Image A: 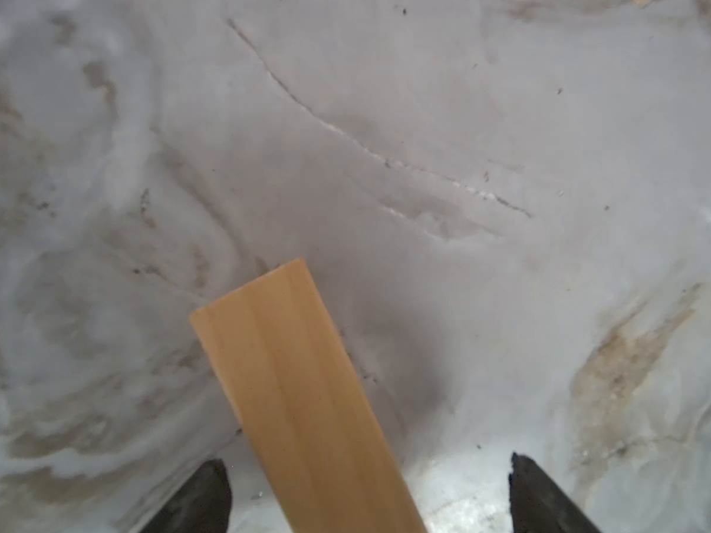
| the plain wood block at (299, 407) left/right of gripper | left |
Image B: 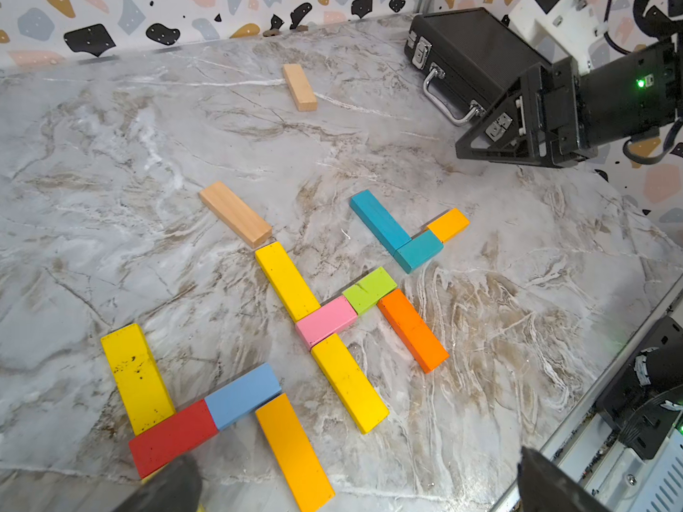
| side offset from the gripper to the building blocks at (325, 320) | left by 3 cm |
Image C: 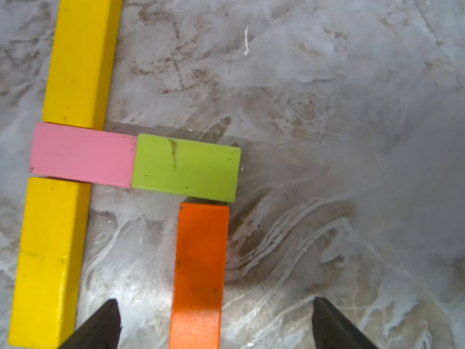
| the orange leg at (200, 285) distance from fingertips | 4 cm |
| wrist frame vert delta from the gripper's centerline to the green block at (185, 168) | up by 4 cm |
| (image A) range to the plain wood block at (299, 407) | 9 cm |
